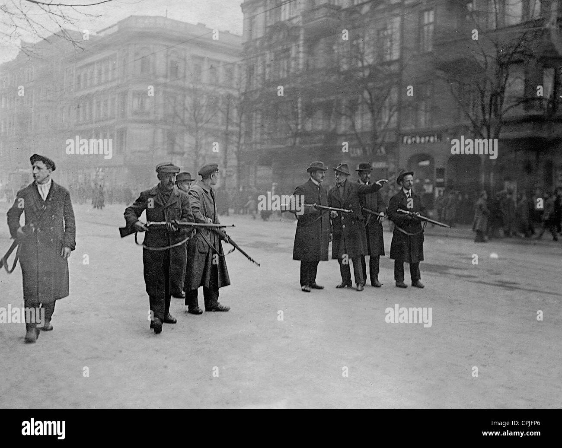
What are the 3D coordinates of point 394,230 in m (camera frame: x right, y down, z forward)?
(1.52, 0.09, 7.02)

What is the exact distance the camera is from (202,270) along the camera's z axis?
5215mm

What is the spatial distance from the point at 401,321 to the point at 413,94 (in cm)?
716

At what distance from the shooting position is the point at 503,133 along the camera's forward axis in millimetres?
12680

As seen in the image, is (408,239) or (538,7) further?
(538,7)

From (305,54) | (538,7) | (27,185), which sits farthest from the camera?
(538,7)

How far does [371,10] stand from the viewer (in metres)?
8.87

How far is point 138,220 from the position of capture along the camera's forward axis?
434 cm

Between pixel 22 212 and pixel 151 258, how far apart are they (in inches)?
42.5

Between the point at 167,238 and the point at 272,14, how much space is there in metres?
4.40

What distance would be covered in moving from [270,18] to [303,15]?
61 centimetres

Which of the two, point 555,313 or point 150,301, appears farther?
point 555,313

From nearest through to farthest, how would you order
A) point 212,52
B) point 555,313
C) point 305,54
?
1. point 555,313
2. point 212,52
3. point 305,54

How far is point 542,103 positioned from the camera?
12.5m

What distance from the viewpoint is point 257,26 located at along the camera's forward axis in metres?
6.98

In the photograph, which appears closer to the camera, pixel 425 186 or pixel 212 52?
pixel 212 52

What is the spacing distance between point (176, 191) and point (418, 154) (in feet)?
24.5

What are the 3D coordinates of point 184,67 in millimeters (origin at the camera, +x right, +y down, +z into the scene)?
(-1164, -1898, 6320)

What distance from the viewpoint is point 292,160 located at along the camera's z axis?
9078 mm

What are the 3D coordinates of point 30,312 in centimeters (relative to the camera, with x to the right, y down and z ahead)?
(-199, 71, 416)

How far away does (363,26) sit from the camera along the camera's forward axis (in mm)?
9328

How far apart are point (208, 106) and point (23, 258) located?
11.5ft

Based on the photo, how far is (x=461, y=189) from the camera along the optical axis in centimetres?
1220
